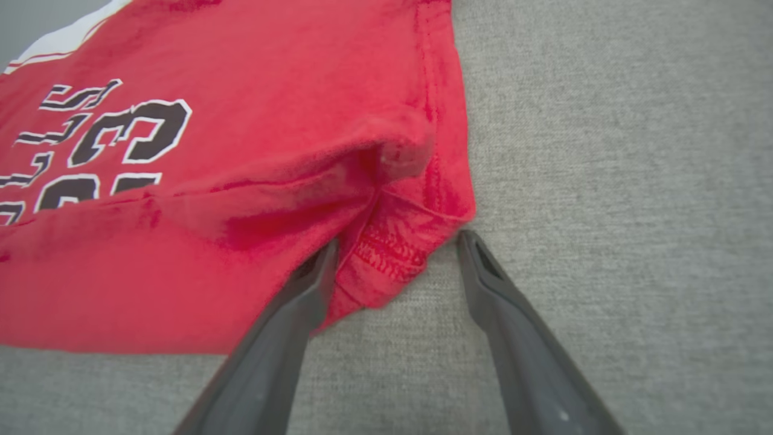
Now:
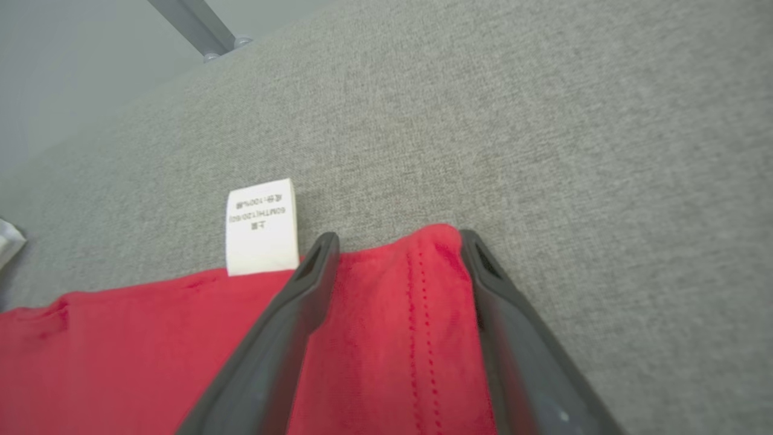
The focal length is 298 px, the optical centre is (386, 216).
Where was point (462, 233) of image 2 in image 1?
moved
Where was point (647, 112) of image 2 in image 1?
out of view
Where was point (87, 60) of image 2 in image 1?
out of view
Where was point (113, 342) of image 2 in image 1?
[272, 45]
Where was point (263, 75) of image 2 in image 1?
out of view
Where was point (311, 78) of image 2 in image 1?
out of view
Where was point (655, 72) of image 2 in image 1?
out of view
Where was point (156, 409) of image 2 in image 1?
[313, 65]
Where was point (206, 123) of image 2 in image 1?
out of view
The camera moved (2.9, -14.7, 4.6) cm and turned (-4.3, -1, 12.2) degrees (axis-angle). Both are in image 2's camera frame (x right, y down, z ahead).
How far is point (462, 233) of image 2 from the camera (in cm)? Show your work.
In image 1: it moved, so can't triangulate
Depth by eye ≈ 9.4 cm
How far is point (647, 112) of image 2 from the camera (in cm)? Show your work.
In image 1: out of view, so can't triangulate
Depth by eye ≈ 9.5 cm
